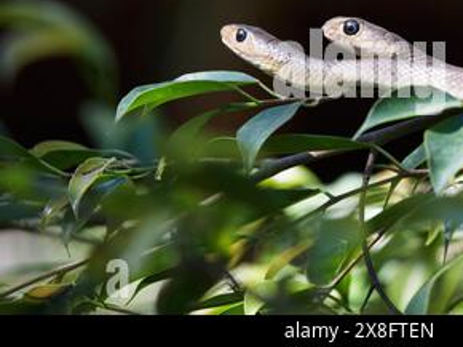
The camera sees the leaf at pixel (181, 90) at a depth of 74.7 cm.
